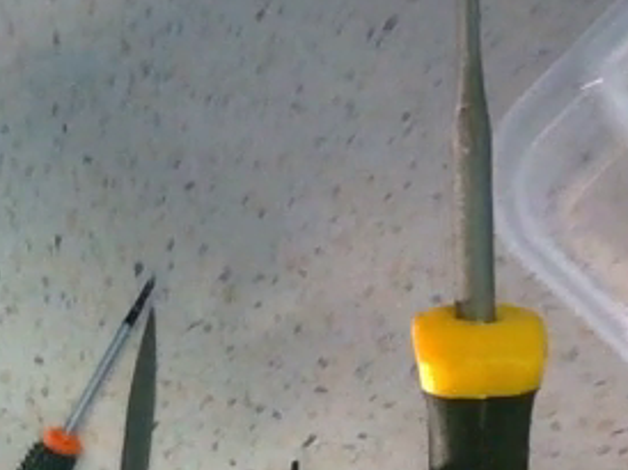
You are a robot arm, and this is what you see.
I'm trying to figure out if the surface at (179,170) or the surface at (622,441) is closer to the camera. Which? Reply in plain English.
It looks like the surface at (622,441) is nearer.

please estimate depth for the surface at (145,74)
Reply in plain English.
Roughly 29.0 centimeters.

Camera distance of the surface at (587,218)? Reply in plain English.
The depth is 24.6 centimeters.

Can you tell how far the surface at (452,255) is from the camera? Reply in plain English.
Roughly 25.6 centimeters.

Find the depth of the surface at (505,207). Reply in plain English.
Approximately 25.4 centimeters.

